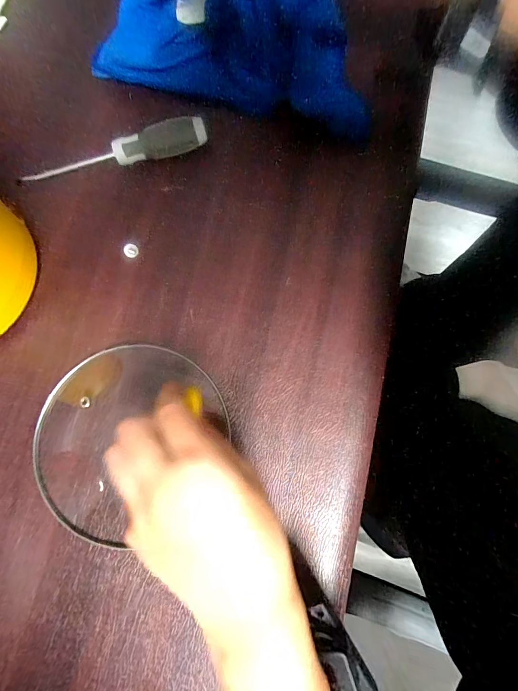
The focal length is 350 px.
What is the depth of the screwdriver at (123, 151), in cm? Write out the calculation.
Edges: (19, 182), (206, 128)
Actual span parallel to the image plane ≈ 18.0 cm
Span in the image = √((206 - 19)² + (182 - 128)²) = 195 px
Distance from the camera = focal length × actual span / span in the image = 350 × 18.0 / 195 = 32.3 cm
